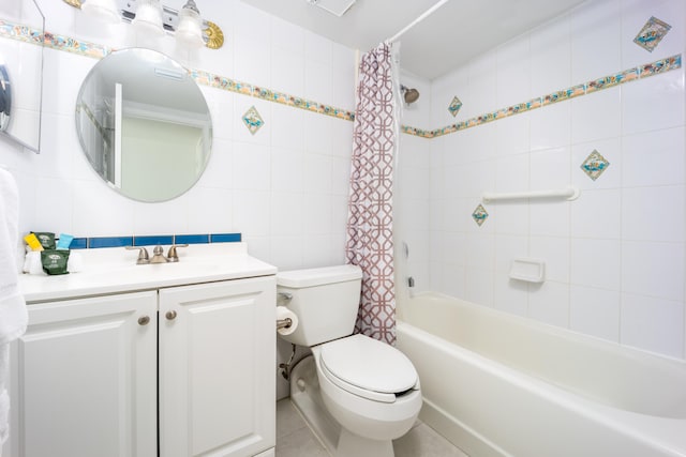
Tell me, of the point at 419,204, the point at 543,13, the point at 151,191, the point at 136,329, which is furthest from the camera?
the point at 419,204

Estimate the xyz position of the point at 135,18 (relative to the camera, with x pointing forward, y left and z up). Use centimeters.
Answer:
(108, 83, 84)

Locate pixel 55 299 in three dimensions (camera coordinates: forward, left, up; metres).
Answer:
(0.71, 0.75, -0.19)

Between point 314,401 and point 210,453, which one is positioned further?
point 314,401

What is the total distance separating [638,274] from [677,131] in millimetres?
628

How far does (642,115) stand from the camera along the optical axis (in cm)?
121

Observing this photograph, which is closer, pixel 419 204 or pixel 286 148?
pixel 286 148

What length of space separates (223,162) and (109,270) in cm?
66

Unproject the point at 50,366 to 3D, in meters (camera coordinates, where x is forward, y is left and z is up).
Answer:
(0.71, 0.76, -0.36)

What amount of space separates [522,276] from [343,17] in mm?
1779

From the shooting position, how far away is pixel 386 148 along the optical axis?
5.00 feet

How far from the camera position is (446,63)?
1910mm

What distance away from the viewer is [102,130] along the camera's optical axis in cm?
112

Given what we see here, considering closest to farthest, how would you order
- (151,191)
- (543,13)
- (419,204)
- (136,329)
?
(136,329)
(151,191)
(543,13)
(419,204)

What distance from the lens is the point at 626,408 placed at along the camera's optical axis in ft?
3.91

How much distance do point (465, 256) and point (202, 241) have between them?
1672mm

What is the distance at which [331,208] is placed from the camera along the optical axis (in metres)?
1.70

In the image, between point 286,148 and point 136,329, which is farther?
point 286,148

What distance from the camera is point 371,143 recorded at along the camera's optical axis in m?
1.56

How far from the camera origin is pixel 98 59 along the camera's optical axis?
1108mm

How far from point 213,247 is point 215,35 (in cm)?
103

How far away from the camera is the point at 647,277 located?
1.21 meters

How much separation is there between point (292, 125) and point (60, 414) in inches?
56.8
